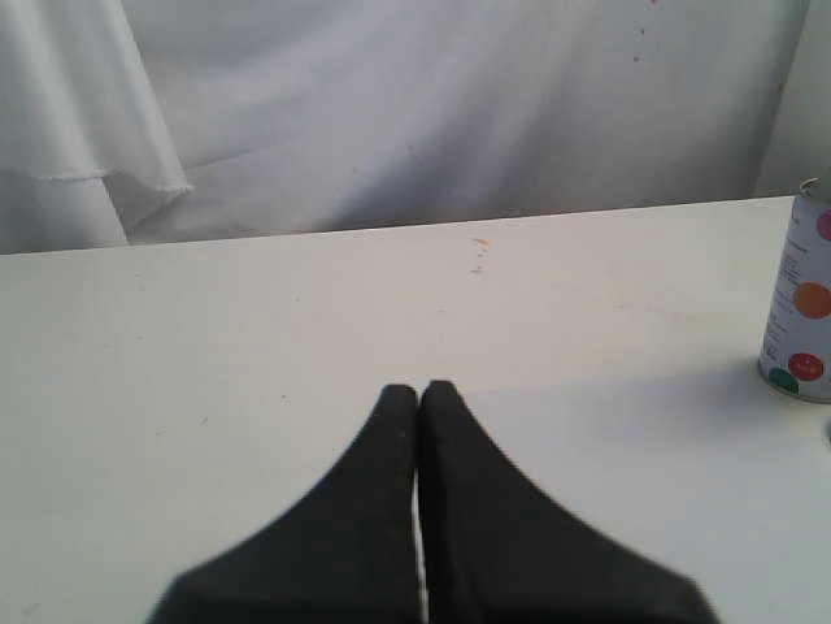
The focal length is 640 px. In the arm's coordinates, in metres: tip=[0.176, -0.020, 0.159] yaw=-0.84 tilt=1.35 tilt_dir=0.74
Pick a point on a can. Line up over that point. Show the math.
Can: at (805, 306)
Going straight down, the gripper lands: below the picture
Error right in the picture ≈ 0.231 m
Error up in the picture ≈ 0.241 m
Picture right, in the arm's axes = (cos(yaw), sin(yaw)) = (cos(-0.84), sin(-0.84)) = (0.667, -0.745)
Picture up, in the arm's axes = (-sin(yaw), cos(yaw)) = (0.745, 0.667)
Move = error right × picture right + error up × picture up = 0.231 × (0.667, -0.745) + 0.241 × (0.745, 0.667) = (0.334, -0.011) m
Target = tip + move = (0.176, -0.020) + (0.334, -0.011) = (0.510, -0.031) m
Distance to move = √(0.334² + (-0.011)²) = 0.334 m
Lined up before moving (within 0.02 m)? 0.334 ≥ 0.02, so no
